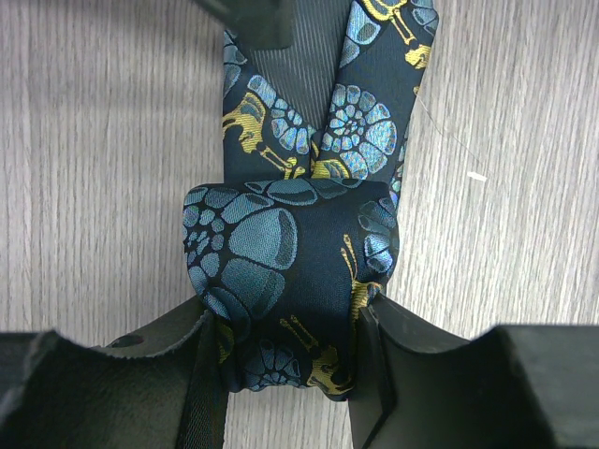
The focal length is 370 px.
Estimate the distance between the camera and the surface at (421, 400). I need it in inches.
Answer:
2.3 inches
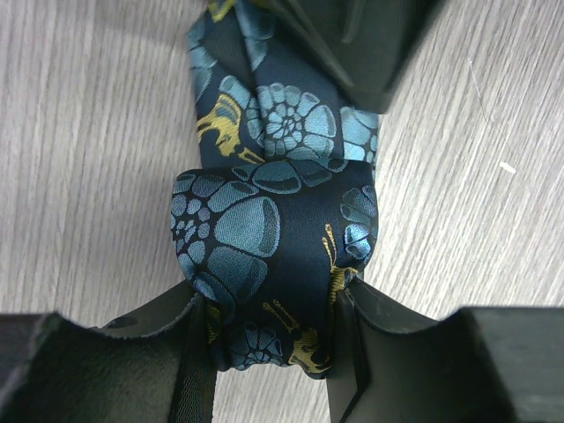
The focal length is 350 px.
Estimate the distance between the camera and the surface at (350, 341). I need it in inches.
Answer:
2.9 inches
